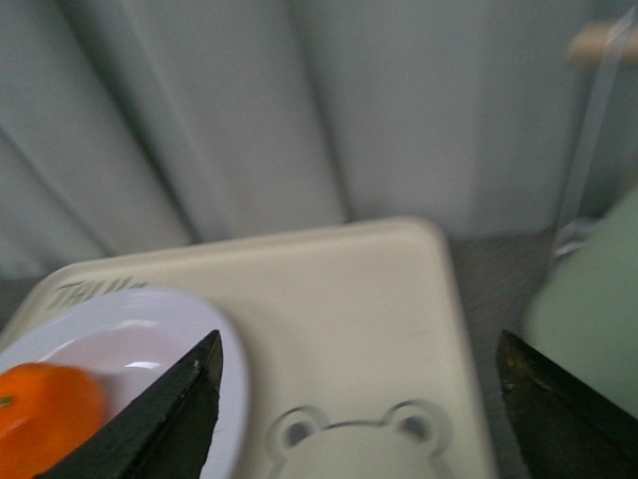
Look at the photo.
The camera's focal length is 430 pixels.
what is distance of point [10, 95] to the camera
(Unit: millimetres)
277 mm
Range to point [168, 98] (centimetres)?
29.7 cm
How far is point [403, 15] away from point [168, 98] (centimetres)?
16.6 cm
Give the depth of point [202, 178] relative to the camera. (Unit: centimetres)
35.2 cm
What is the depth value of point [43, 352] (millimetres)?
364 mm
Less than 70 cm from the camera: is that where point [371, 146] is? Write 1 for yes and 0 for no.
1
